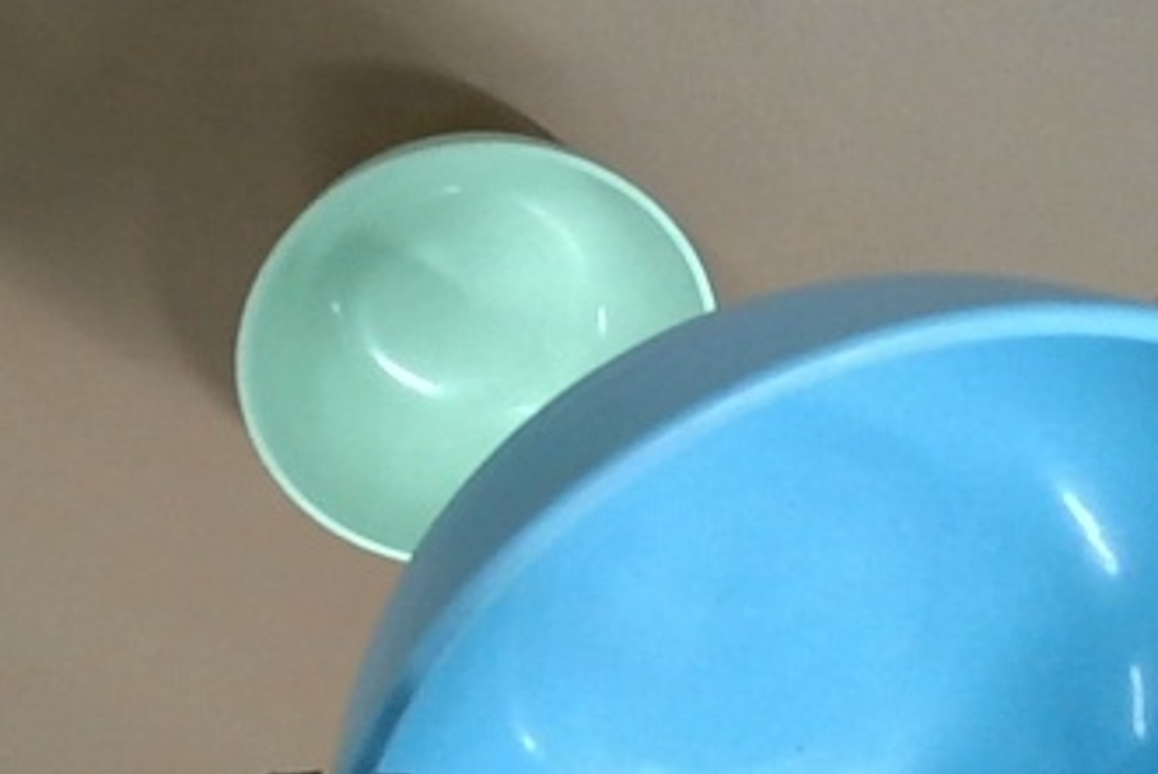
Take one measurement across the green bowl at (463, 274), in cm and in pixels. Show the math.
Real span ≈ 12.0 cm
Edge pixels: (263, 457), (610, 174)
Span in the image = sqrt((610 - 263)^2 + (457 - 174)^2) = 448 px
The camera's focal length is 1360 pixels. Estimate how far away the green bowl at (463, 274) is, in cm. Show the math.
Distance from the camera = focal length * real span / span in the image = 1360 * 12.0 / 448 = 36.4 cm
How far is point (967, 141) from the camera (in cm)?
41.2
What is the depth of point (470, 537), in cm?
13.3
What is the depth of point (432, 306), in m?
0.405
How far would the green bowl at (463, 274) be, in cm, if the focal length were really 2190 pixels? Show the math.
Distance from the camera = focal length * real span / span in the image = 2190 * 12.0 / 448 = 58.7 cm
